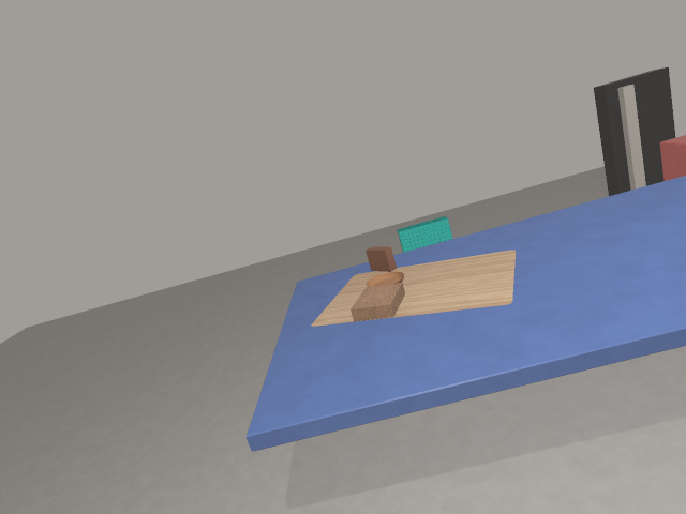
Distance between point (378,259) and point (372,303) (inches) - 12 inches
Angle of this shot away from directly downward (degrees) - 75°
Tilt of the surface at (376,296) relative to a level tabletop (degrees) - 0°
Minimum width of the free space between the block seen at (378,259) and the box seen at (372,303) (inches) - 7 inches
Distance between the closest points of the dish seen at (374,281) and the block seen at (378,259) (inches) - 2 inches
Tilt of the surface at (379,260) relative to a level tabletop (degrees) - 90°
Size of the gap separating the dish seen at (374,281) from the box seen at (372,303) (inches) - 1 inch
